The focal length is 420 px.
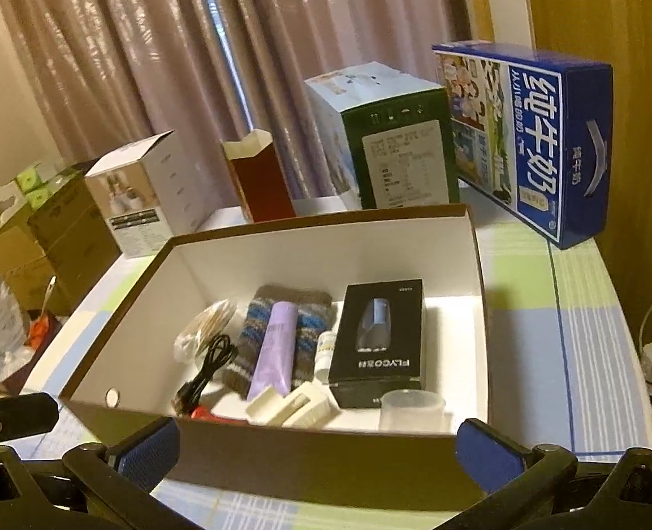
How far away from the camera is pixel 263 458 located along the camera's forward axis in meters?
0.261

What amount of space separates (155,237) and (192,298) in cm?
23.5

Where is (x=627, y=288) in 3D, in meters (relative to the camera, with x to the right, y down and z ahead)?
(0.567, 0.024, 0.648)

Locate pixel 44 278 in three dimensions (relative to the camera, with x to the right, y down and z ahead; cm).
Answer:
(-86.8, 1.5, 109.9)

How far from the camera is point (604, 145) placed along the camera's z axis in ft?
1.315

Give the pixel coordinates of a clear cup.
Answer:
(411, 410)

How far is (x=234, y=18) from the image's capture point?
1227 millimetres

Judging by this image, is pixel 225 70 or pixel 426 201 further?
pixel 225 70

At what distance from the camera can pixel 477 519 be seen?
2.27 inches

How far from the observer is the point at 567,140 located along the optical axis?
0.390 metres

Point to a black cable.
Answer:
(207, 367)

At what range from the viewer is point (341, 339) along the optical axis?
381 millimetres

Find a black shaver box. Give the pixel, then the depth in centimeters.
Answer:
[379, 342], 36.4 centimeters

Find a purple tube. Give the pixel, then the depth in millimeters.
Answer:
(276, 350), 402 millimeters

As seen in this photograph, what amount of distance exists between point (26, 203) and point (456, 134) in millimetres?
1482

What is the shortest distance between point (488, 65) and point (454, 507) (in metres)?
0.488

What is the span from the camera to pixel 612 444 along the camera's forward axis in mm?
265

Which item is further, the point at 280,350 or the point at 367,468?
the point at 280,350

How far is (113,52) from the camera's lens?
133.4 centimetres

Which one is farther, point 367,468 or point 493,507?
point 367,468

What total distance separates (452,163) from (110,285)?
1.884 feet
